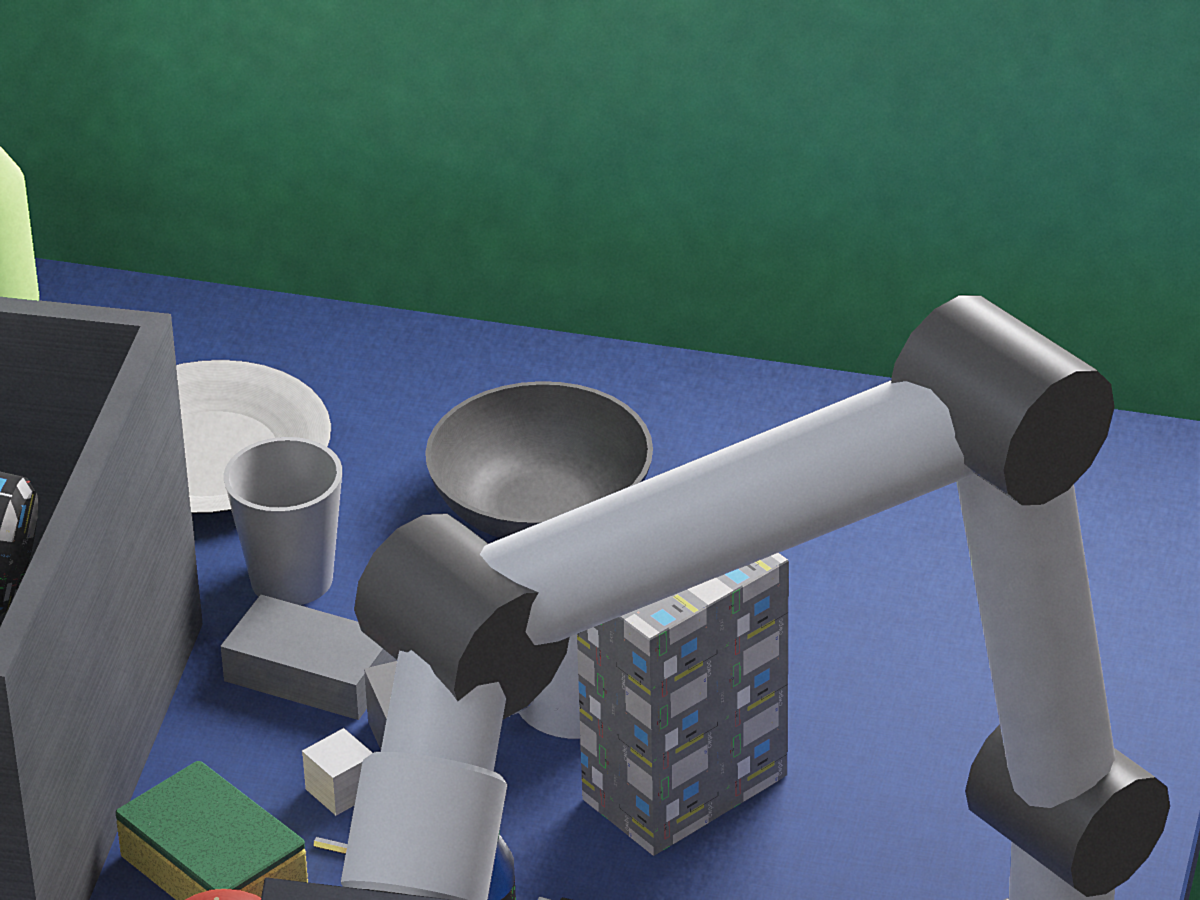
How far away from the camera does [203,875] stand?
2287 mm

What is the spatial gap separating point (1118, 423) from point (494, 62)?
44.6cm

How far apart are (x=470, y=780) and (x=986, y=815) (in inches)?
12.73

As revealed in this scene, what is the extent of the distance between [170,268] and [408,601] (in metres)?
0.929

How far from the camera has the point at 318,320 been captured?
2723mm

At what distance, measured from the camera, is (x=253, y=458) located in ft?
8.206

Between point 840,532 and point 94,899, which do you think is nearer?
point 94,899

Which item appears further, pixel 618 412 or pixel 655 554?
pixel 618 412

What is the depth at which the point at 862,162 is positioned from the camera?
2.684 m

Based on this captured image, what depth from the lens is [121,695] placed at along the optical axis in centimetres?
234.3

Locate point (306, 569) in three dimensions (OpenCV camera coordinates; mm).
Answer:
(-167, 68, 2490)

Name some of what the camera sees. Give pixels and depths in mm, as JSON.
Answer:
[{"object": "sponge", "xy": [206, 837], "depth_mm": 2310}, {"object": "box", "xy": [687, 704], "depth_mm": 2294}]

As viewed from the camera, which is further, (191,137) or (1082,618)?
(191,137)

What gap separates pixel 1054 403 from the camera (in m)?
1.929

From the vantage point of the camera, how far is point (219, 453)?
2.614 metres

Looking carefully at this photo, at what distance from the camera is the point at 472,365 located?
2.684m

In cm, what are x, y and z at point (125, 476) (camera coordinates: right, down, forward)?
(-25.0, 1.4, 230.6)

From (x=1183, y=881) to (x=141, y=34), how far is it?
2.937 ft
